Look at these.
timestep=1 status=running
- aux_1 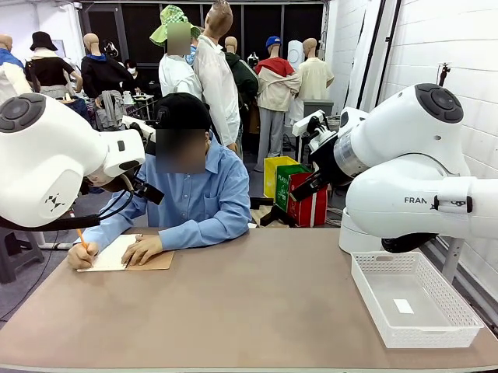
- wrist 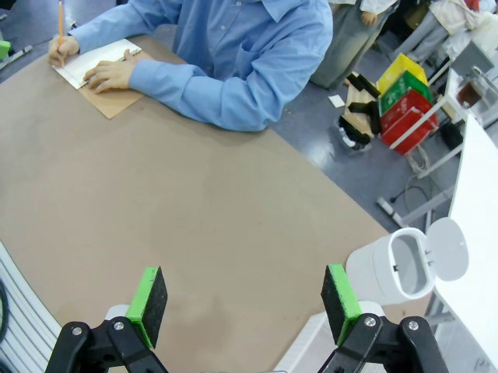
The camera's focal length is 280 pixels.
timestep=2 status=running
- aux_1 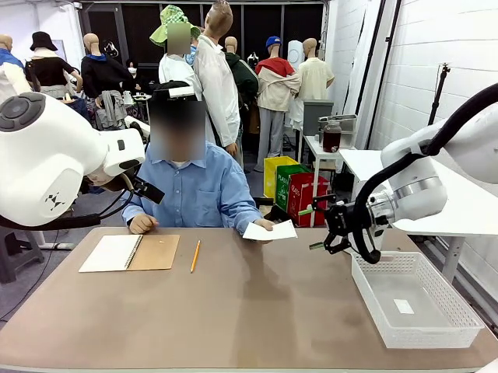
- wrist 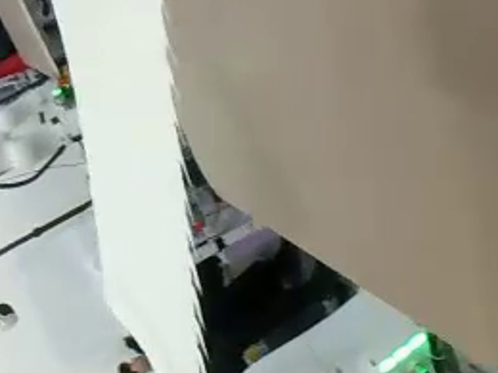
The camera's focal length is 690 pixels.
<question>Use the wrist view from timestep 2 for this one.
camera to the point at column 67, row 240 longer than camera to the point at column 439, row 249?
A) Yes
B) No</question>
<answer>A)</answer>
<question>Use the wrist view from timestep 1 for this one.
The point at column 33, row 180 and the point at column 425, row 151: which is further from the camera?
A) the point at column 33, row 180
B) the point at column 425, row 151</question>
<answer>B)</answer>
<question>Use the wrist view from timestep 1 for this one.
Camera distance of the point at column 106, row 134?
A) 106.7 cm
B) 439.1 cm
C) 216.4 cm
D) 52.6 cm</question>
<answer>D)</answer>
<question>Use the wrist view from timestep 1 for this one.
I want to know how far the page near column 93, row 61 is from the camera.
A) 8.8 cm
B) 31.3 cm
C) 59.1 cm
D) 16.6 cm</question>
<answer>C)</answer>
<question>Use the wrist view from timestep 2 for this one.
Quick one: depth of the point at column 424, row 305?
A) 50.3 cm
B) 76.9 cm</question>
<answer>A)</answer>
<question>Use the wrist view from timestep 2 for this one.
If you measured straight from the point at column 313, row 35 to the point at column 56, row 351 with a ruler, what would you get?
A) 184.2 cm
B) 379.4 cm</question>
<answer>B)</answer>
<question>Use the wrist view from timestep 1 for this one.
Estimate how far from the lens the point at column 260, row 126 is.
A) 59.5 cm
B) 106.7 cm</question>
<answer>A)</answer>
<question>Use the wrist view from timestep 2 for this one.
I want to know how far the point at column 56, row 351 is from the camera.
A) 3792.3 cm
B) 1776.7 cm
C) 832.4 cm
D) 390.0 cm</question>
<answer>D)</answer>
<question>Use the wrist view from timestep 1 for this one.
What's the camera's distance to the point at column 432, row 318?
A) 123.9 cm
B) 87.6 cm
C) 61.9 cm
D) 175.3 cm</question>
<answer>B)</answer>
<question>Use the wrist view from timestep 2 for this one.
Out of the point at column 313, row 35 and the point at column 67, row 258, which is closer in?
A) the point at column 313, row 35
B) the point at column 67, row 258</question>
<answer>A)</answer>
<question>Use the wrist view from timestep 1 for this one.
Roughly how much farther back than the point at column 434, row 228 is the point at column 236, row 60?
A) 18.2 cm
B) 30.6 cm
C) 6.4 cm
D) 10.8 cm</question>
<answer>A)</answer>
